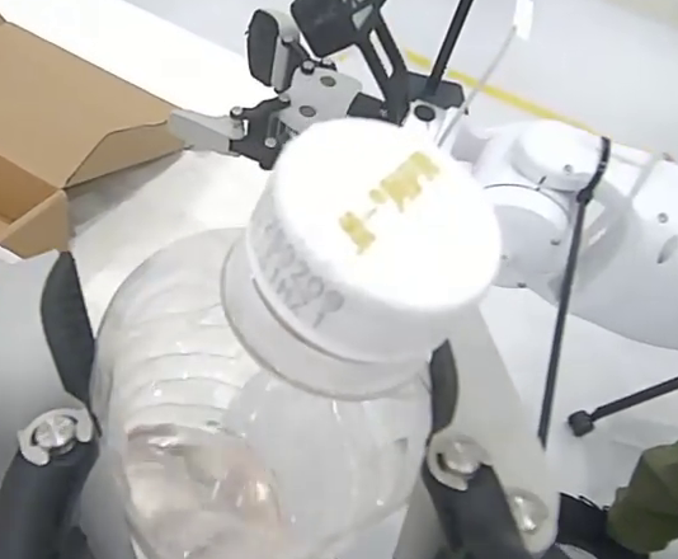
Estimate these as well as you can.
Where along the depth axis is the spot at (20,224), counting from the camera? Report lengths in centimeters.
44.4 centimeters
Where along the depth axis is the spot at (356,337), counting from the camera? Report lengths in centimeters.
8.1 centimeters
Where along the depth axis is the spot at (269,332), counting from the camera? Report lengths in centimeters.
8.8 centimeters
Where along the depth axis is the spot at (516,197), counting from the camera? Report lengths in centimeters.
38.9 centimeters
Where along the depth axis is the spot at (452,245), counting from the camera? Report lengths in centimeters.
8.2 centimeters
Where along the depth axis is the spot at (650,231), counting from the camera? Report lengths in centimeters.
38.0 centimeters
